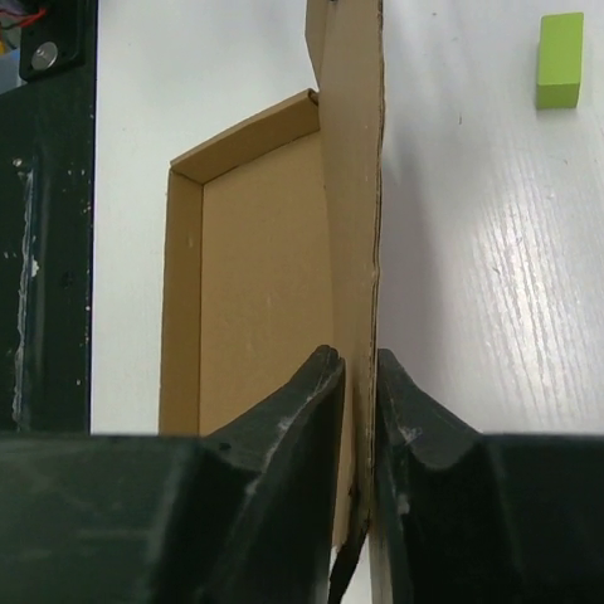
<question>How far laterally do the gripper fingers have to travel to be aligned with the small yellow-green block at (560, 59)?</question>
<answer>right: 12.2 cm</answer>
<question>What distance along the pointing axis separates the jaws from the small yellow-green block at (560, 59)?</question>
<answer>21.7 cm</answer>
